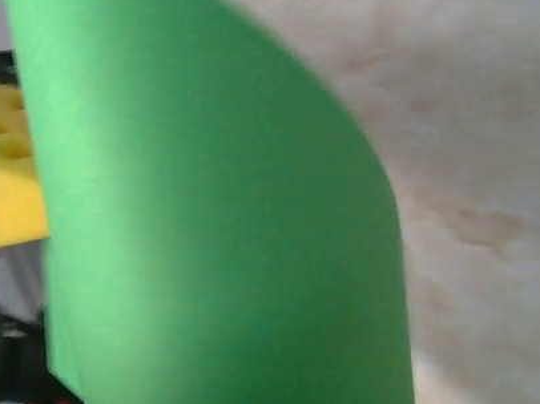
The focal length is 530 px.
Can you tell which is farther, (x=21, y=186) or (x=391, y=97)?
(x=391, y=97)

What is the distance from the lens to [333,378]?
7.0 cm

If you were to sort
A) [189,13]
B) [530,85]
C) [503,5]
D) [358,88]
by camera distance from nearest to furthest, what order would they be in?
[189,13] < [530,85] < [503,5] < [358,88]

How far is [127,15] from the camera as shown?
0.209ft

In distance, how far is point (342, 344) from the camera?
0.071 m

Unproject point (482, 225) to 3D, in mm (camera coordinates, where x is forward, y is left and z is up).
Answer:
(329, -131, -15)

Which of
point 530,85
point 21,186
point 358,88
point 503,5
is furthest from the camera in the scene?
point 358,88

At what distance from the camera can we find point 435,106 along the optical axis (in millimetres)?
389

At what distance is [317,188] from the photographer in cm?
6.9

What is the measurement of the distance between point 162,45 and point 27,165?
122mm

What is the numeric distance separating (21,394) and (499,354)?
40.5cm

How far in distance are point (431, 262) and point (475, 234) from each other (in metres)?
0.031

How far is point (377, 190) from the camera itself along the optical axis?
0.076m

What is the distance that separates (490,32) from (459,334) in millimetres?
218

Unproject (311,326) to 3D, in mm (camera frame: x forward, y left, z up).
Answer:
(69, -6, -17)

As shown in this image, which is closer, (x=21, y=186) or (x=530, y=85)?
(x=21, y=186)

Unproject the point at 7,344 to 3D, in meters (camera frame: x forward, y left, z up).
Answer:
(0.462, 0.244, -0.132)

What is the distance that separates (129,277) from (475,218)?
0.304 metres

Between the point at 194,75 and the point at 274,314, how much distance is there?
3.2cm

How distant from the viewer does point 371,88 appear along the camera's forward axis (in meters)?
0.435

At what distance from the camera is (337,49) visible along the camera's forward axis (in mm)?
480

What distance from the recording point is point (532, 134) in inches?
13.23

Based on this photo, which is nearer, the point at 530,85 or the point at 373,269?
the point at 373,269
